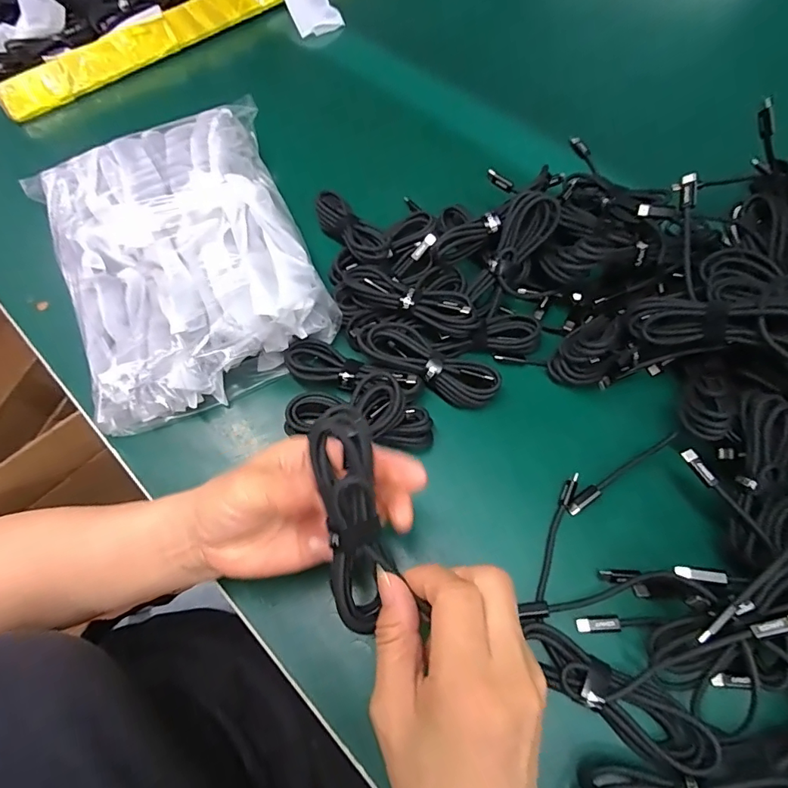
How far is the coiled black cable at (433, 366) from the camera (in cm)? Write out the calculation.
Opposite edges: (356, 330), (493, 399)
Physical span ≈ 12.1 cm
Span in the image = sqrt((493 - 356)^2 + (399 - 330)^2) = 153 px
Focal length ≈ 460 px
Distance from the camera = focal length * physical span / span in the image = 460 * 12.1 / 153 = 36.4 cm
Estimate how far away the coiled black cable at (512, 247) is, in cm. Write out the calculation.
Opposite edges: (557, 200), (473, 300)
Physical span ≈ 10.6 cm
Span in the image = sqrt((557 - 473)^2 + (300 - 200)^2) = 131 px
Distance from the camera = focal length * physical span / span in the image = 460 * 10.6 / 131 = 37.2 cm
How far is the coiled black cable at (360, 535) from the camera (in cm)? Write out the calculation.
Opposite edges: (325, 414), (373, 633)
Physical span ≈ 10.6 cm
Span in the image = sqrt((373 - 325)^2 + (633 - 414)^2) = 224 px
Distance from the camera = focal length * physical span / span in the image = 460 * 10.6 / 224 = 21.8 cm
